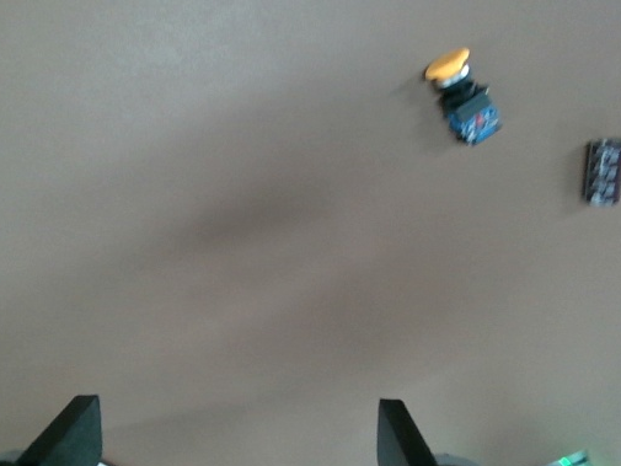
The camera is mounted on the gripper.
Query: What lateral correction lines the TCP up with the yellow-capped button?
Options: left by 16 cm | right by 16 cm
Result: right by 16 cm
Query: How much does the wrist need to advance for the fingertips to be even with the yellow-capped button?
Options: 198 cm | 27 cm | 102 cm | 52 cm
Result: 27 cm
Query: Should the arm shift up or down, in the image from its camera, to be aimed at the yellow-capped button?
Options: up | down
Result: up
